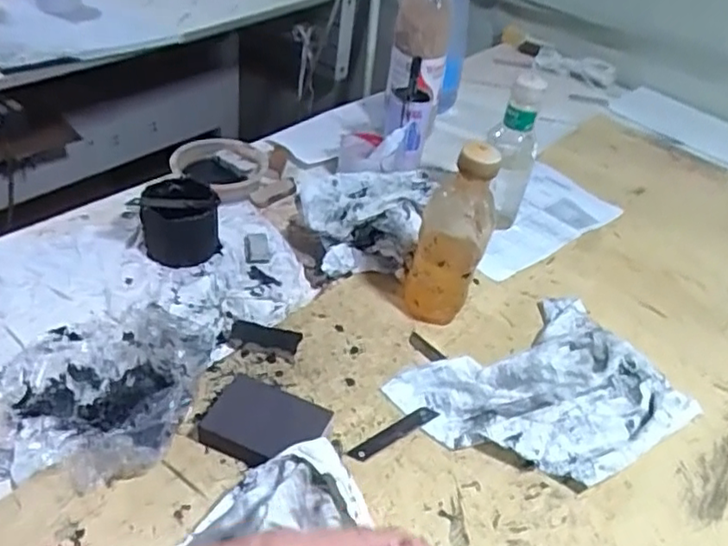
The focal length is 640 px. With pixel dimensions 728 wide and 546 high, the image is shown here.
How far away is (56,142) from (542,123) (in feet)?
4.093

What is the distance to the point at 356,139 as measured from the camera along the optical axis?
3.156 feet

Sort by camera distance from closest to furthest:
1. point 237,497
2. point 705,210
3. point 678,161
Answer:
1. point 237,497
2. point 705,210
3. point 678,161

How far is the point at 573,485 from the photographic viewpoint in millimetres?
580

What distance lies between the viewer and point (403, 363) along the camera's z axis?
678mm

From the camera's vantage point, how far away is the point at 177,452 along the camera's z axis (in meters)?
0.553

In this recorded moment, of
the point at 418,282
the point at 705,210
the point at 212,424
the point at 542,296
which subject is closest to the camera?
the point at 212,424

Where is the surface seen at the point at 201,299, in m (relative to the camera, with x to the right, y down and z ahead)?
(-0.181, 0.029, 0.716)

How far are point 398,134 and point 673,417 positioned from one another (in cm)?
51.8

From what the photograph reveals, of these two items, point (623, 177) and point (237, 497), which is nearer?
point (237, 497)

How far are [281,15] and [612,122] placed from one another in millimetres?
886

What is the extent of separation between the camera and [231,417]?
563 millimetres

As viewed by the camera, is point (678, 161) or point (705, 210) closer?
point (705, 210)

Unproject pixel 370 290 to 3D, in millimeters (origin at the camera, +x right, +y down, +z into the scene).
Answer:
(8, 21, 745)

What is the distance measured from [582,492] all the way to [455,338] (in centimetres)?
20.8

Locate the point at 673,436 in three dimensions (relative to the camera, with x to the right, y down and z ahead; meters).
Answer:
(0.305, 0.161, 0.633)

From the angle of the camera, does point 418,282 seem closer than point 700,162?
Yes

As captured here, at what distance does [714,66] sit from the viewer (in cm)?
148.5

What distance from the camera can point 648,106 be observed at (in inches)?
49.22

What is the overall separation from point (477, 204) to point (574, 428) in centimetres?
23.2

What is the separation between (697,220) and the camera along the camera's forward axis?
3.134ft

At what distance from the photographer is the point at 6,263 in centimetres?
72.6

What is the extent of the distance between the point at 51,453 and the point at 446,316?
0.406m
